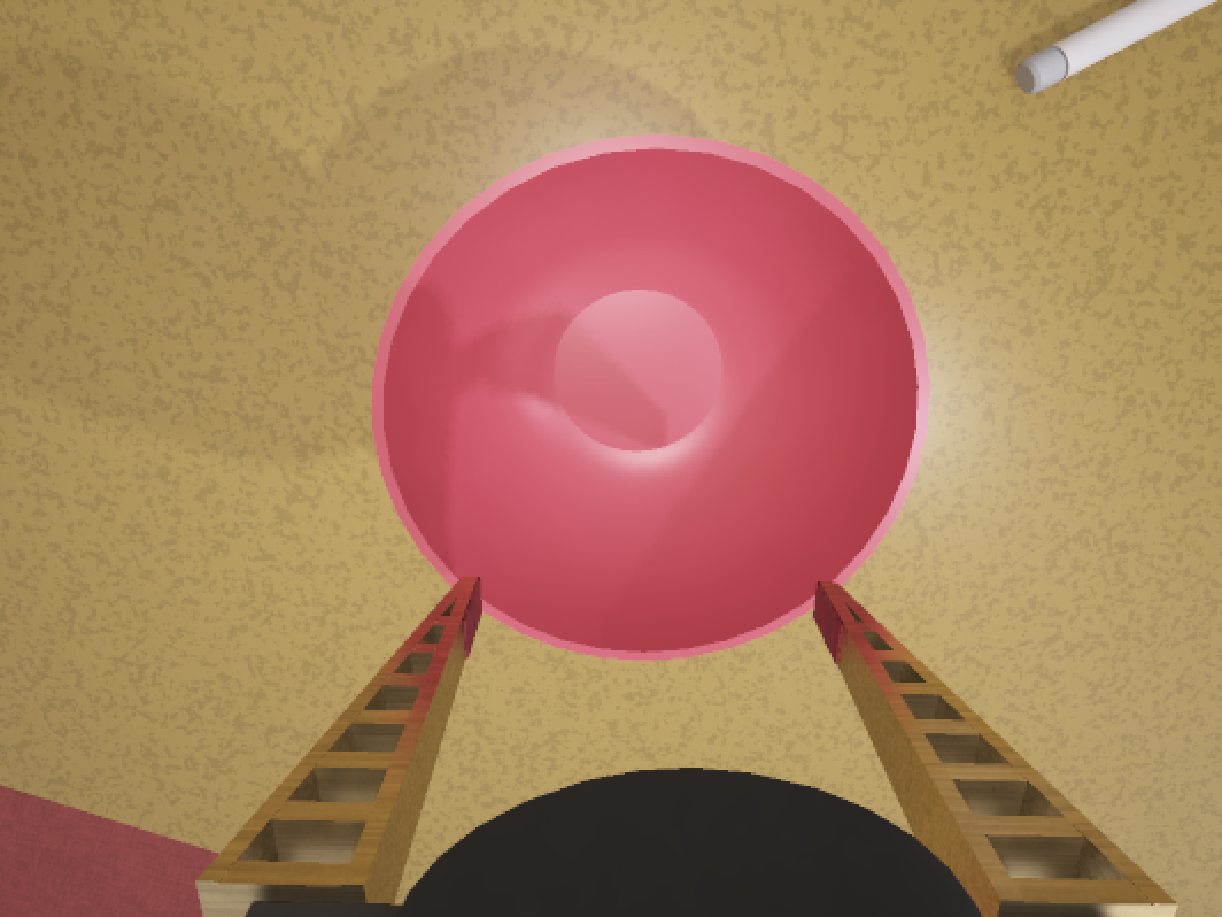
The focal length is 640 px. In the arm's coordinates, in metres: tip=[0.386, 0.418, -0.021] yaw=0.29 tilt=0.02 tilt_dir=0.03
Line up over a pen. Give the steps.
Pen: pixel (1163, 8)
Spot straight below the gripper: (634, 489)
Error right in the picture ≈ 0.143 m
Error up in the picture ≈ 0.148 m
Picture right, in the arm's axes = (cos(yaw), sin(yaw)) = (cos(0.29), sin(0.29)) = (0.958, 0.286)
Picture up, in the arm's axes = (-sin(yaw), cos(yaw)) = (-0.286, 0.958)
Move = error right * picture right + error up * picture up = 0.143 * (0.958, 0.286) + 0.148 * (-0.286, 0.958) = (0.095, 0.183) m
Goal = tip + move = (0.386, 0.418) + (0.095, 0.183) = (0.481, 0.601) m
Distance to move = sqrt(0.095^2 + 0.183^2) = 0.206 m
Lined up to begin with (within 0.02 m)? 0.206 >= 0.02, so no
